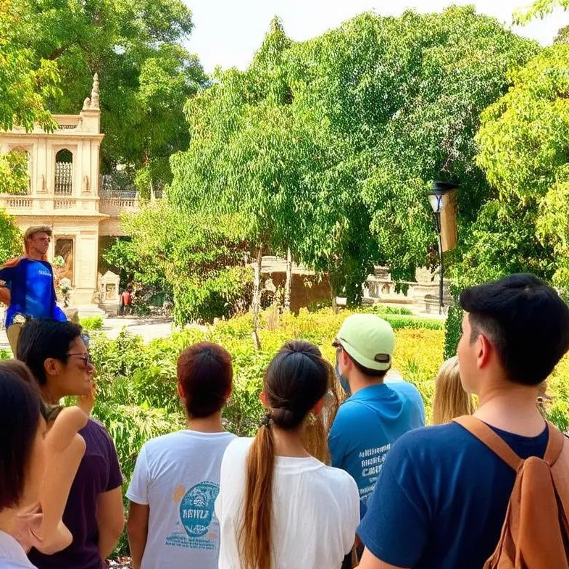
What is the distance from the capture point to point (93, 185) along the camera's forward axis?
32494 mm

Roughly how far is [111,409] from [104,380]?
225 cm

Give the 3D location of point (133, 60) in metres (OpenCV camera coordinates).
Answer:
(-6.75, -10.01, 34.38)

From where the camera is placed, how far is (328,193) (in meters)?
17.9

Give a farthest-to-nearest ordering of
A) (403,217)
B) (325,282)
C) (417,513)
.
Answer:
(325,282) → (403,217) → (417,513)

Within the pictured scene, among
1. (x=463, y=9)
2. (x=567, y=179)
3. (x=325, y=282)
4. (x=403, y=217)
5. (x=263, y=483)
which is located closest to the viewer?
(x=263, y=483)

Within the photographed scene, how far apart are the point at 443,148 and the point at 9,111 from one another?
425 inches

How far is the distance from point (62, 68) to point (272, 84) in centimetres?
1612

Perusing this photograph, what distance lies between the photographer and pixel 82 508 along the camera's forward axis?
2.21 metres

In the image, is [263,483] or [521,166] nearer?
[263,483]

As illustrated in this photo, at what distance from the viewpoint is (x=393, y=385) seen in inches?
112

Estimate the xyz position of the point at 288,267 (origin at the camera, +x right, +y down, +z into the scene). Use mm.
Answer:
(112, -460, 20417)

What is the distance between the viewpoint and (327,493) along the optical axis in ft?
6.62

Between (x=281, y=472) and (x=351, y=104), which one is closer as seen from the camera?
(x=281, y=472)

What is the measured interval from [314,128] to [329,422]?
16339mm

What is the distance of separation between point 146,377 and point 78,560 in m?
5.42

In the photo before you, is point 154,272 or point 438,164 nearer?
point 438,164

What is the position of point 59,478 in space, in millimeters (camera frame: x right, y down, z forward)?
(-599, 516, 2009)

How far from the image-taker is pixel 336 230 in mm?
17963

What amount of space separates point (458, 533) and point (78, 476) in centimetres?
116

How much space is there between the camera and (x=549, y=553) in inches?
56.5

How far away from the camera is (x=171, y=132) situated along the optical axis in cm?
3441

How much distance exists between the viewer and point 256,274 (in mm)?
18175
